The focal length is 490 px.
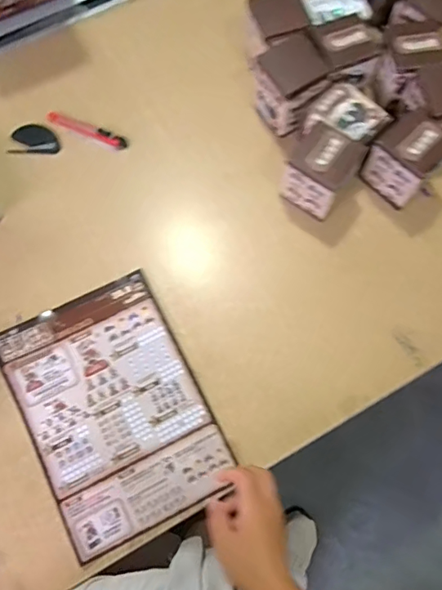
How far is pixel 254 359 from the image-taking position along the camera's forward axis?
2.021ft

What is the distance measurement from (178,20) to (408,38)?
1.149 ft

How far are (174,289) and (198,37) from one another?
15.99 inches

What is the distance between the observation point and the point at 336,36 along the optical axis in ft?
2.127

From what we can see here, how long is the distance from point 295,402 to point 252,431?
2.52 inches

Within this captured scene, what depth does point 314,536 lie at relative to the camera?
1182 mm

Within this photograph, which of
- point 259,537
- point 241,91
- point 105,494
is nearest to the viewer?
point 259,537

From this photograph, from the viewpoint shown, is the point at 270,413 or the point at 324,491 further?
the point at 324,491

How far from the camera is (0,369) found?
61.1 cm

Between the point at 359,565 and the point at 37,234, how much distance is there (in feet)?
3.678

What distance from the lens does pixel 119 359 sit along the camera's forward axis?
62.1 centimetres

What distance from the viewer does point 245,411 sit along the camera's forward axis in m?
0.595

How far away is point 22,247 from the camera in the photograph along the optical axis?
0.677 metres

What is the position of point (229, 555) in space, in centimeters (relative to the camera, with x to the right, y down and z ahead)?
(0.8, 24.3, 44.5)

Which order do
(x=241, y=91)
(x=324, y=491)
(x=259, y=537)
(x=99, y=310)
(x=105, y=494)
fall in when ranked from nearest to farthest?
1. (x=259, y=537)
2. (x=105, y=494)
3. (x=99, y=310)
4. (x=241, y=91)
5. (x=324, y=491)

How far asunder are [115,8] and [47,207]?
0.355 m

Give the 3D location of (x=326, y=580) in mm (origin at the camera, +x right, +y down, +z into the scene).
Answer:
(271, 733, 1214)

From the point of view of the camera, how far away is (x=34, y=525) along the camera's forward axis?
560 millimetres

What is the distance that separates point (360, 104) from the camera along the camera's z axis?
2.109 feet

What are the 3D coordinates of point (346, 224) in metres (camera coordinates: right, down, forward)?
(0.170, -0.095, 0.661)

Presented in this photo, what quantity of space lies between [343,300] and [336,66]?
303 millimetres

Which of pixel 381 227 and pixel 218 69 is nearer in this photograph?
pixel 381 227

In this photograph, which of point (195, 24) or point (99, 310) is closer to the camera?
point (99, 310)
